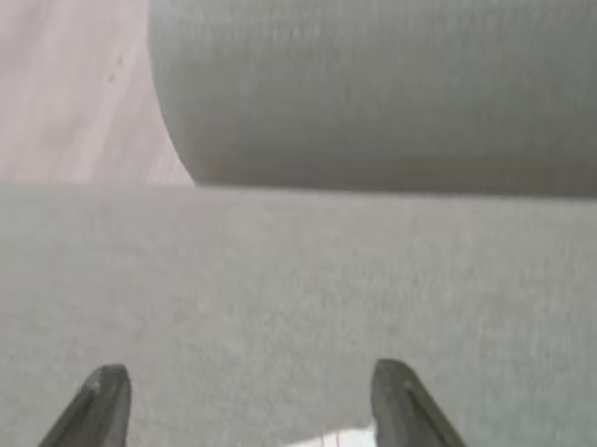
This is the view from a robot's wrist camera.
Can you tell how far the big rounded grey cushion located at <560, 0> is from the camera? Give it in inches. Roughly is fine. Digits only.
13
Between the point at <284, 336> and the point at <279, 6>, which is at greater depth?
point at <279, 6>
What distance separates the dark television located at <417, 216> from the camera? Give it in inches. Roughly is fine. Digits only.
No dark television in view.
